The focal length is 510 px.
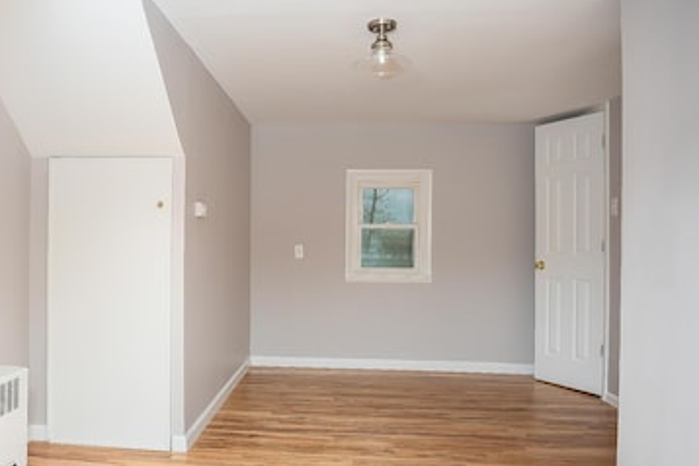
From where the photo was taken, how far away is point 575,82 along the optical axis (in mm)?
3846

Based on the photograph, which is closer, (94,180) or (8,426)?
(8,426)

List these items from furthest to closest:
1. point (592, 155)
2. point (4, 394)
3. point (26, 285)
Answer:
point (592, 155) > point (26, 285) > point (4, 394)

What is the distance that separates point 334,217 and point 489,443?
249cm

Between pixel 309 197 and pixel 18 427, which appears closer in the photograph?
pixel 18 427

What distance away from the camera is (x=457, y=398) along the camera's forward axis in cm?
415

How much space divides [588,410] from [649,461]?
2.07 meters

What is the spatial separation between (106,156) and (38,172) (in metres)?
0.44

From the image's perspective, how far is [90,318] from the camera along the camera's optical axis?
2835 mm

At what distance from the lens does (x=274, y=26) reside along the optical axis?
8.59ft

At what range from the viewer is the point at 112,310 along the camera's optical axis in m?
2.84

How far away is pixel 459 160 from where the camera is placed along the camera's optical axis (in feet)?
16.6

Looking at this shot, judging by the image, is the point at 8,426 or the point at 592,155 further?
the point at 592,155

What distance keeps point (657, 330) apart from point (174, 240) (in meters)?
2.30

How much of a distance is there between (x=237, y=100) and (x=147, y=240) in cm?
165

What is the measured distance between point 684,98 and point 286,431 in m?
2.66

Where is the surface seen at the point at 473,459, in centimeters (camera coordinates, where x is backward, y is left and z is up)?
(-297, -67, -129)

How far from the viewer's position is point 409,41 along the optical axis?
9.60 ft

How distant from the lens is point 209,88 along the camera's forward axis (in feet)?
11.0

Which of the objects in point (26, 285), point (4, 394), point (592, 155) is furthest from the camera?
point (592, 155)

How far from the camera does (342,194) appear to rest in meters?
4.99

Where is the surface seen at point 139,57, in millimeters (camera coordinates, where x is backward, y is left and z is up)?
(-2381, 1040, 856)

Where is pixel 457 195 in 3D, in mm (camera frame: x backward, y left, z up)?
(-5053, -974, 343)
